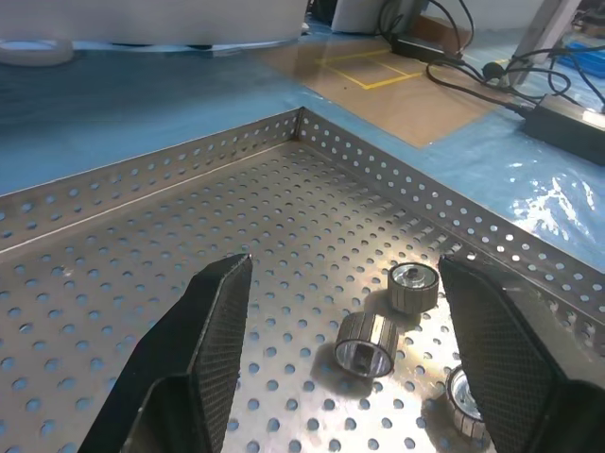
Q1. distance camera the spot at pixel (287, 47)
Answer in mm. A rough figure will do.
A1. 698 mm.

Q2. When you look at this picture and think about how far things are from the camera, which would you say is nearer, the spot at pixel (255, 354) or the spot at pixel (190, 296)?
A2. The spot at pixel (190, 296).

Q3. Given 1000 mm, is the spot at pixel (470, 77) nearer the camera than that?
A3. Yes.

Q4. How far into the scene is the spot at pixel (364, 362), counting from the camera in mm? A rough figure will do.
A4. 222 mm.

